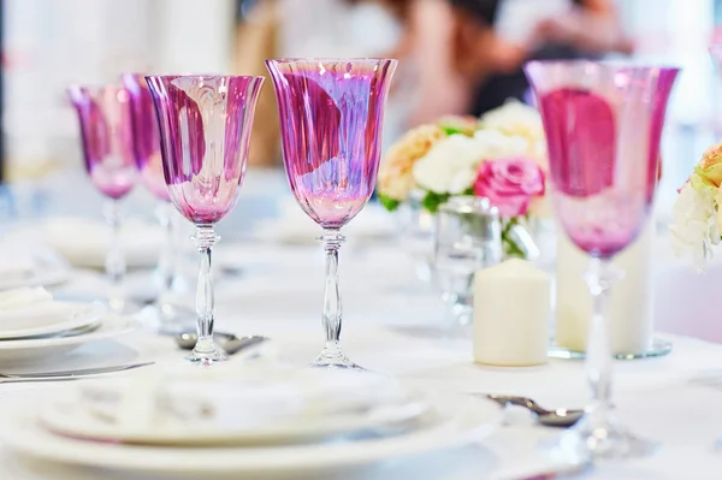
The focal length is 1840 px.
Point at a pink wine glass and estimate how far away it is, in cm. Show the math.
Pixel: (601, 201)
Opposite edges: (601, 64), (601, 457)
Span in the image = 457 - 64 = 393 px
Actual span ~ 21.1 cm
Distance = focal length * actual span / span in the image = 1840 * 21.1 / 393 = 98.8 cm
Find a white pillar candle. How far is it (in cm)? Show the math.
Pixel: (621, 298)
Opposite edges: (558, 345), (654, 227)
Span in the image = sqrt((654 - 558)**2 + (345 - 227)**2) = 152 px
Actual span ~ 10.4 cm
Distance = focal length * actual span / span in the image = 1840 * 10.4 / 152 = 125.9 cm
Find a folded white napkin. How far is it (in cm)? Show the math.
Pixel: (238, 397)
Opposite edges: (84, 402), (407, 392)
Span in the image = sqrt((407 - 84)**2 + (402 - 392)**2) = 323 px
Actual span ~ 15.9 cm
Distance = focal length * actual span / span in the image = 1840 * 15.9 / 323 = 90.6 cm
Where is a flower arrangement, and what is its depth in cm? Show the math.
Pixel: (473, 165)
Opposite edges: (380, 167), (546, 164)
Span in the image = sqrt((546 - 380)**2 + (167 - 164)**2) = 166 px
Actual span ~ 13.2 cm
Distance = focal length * actual span / span in the image = 1840 * 13.2 / 166 = 146.3 cm
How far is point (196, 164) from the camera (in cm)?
116.3
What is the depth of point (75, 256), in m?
1.909
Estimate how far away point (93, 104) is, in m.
1.500
